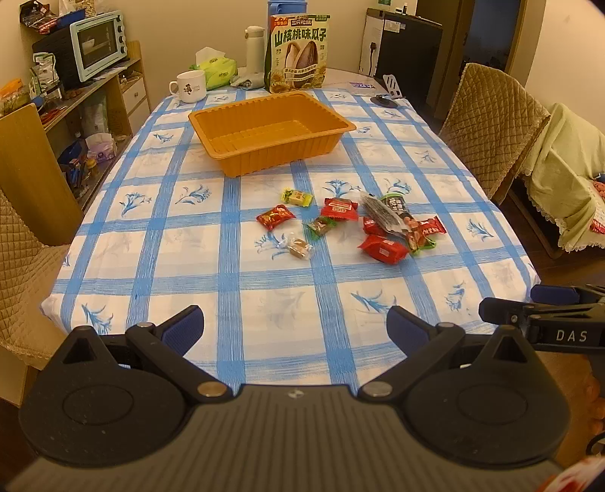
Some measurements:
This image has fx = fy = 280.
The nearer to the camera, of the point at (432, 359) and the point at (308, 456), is the point at (308, 456).
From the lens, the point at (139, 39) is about 106.7 cm away.
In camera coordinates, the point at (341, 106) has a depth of 71.7 cm.
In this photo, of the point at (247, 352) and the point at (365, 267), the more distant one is the point at (365, 267).
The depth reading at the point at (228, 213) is 41.6 cm.
